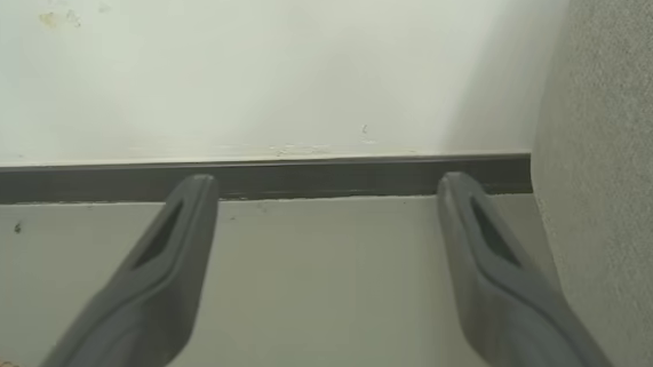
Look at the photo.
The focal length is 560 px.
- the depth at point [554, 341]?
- 7.5 centimetres
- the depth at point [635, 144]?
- 23.3 centimetres
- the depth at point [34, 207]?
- 59.8 centimetres
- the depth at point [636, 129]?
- 23.4 centimetres
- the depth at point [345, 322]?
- 45.8 centimetres
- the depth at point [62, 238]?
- 56.3 centimetres
